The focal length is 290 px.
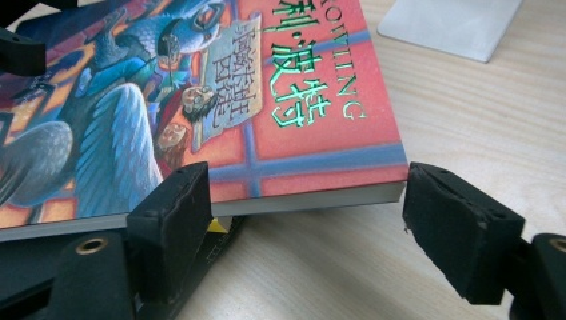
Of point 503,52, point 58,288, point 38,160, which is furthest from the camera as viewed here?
point 503,52

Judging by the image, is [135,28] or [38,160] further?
[135,28]

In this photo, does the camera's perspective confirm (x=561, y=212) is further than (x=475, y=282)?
Yes

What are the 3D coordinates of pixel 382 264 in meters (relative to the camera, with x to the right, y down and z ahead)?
(0.052, 0.054, 0.149)

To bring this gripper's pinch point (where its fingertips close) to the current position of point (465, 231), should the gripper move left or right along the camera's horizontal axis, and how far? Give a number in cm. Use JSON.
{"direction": "right", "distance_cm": 3.4}

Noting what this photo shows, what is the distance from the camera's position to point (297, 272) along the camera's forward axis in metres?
0.16

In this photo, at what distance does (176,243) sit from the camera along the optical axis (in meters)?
0.07

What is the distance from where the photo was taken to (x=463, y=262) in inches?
2.69

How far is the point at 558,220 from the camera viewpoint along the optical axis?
0.14 meters

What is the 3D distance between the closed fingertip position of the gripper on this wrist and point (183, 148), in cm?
5.0

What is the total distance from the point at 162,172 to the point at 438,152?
0.15 metres

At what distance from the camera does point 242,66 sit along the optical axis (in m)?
0.13

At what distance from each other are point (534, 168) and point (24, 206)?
0.829 ft

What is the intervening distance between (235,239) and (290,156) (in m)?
0.10

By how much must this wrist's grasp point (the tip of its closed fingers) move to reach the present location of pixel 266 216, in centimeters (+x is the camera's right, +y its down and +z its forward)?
(-1.9, 2.8, 6.3)

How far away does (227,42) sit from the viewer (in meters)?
0.15

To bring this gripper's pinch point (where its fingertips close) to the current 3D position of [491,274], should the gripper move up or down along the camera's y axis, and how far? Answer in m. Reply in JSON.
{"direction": "down", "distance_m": 0.019}

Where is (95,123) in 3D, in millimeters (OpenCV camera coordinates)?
(-94, -18, 145)

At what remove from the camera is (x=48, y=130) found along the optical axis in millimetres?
151

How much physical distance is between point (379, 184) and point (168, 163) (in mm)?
76

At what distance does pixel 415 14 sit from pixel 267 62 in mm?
168

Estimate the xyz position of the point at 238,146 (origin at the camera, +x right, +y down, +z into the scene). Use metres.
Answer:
(-0.017, -0.005, 0.109)

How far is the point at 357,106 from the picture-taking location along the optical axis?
0.10 m

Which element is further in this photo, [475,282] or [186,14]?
[186,14]

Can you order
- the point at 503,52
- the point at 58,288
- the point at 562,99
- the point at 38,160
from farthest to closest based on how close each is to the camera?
1. the point at 503,52
2. the point at 562,99
3. the point at 38,160
4. the point at 58,288

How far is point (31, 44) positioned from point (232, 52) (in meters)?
0.11

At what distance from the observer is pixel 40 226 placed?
12.2 centimetres
